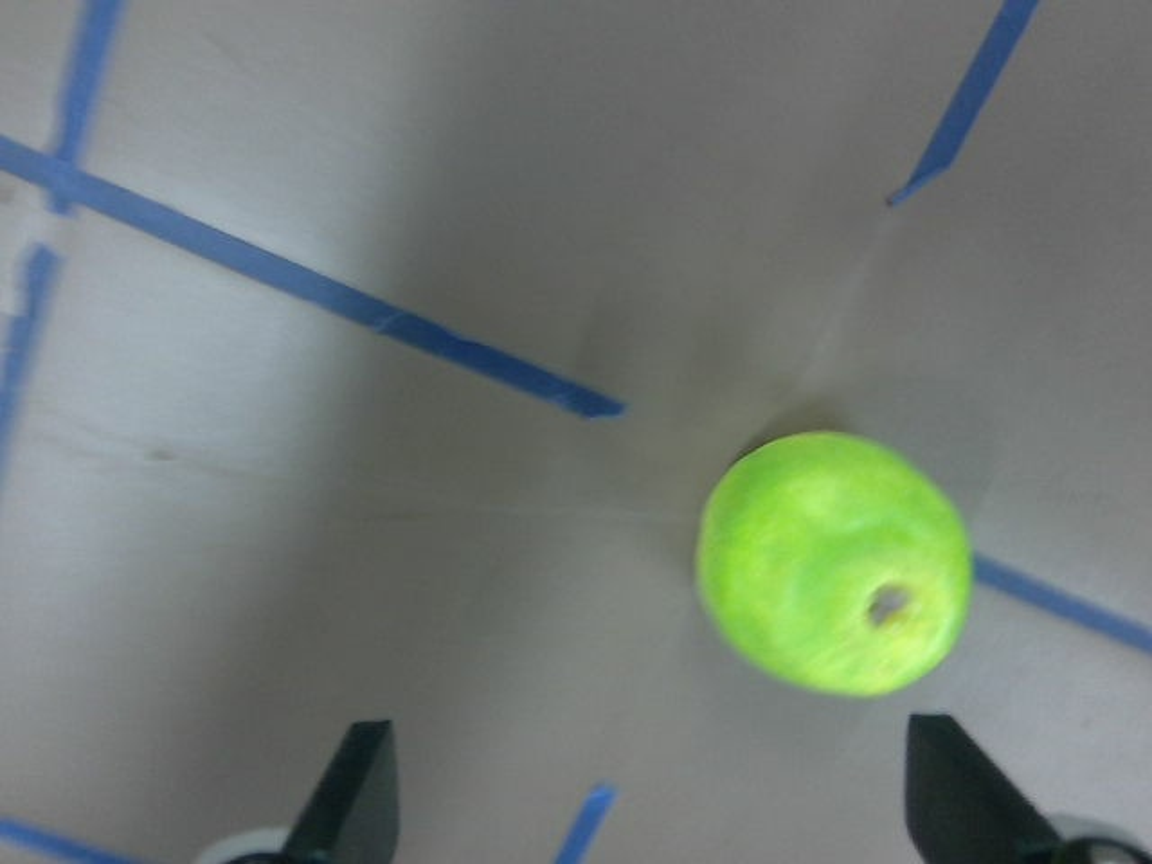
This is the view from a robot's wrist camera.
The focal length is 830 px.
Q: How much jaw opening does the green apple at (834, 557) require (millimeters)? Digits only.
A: 82
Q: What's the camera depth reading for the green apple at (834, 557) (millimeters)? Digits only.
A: 243
